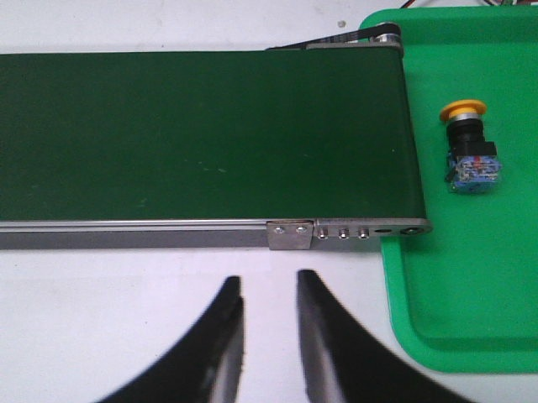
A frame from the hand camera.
Lining my fingers up with the button at 470,147 takes a sideways move of 16.1 centimeters to the right.
The forward offset of the button at 470,147 from the gripper's fingertips along the approach axis is 23.4 centimeters.
